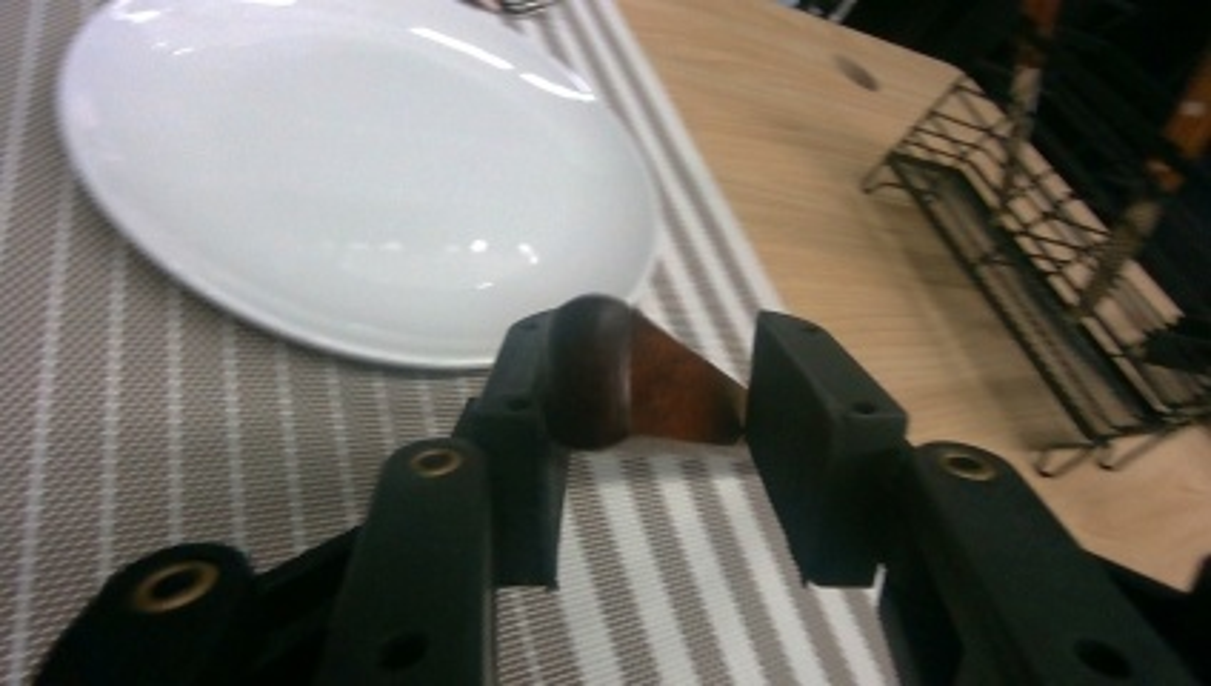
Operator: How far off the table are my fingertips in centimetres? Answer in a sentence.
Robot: The fingertips are 9.0 centimeters off the table.
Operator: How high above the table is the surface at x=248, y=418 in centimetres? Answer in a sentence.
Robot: The surface at x=248, y=418 is 0.0 centimeters above the table.
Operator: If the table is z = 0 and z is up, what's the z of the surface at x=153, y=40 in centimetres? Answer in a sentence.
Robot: The surface at x=153, y=40 is 1.6 centimeters above the table.
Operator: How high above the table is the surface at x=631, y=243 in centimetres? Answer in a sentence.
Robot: Relative to the table, the height of the surface at x=631, y=243 is 1.7 centimeters.
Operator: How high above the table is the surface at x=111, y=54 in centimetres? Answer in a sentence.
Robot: Relative to the table, the height of the surface at x=111, y=54 is 1.9 centimeters.
